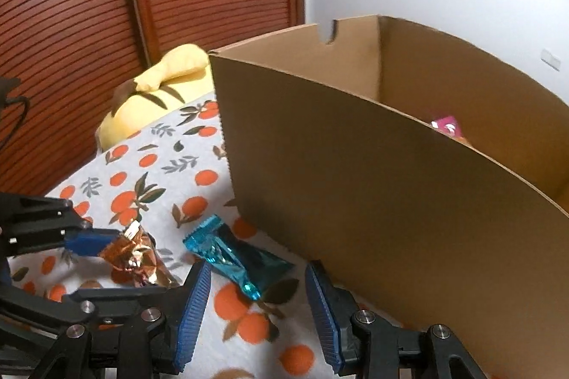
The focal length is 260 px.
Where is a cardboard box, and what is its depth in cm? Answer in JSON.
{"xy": [413, 214], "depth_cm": 8.1}
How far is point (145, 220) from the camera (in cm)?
20.2
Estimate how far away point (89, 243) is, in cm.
13.8
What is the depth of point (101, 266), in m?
0.174
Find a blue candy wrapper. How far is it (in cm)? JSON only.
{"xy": [236, 256], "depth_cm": 15.8}
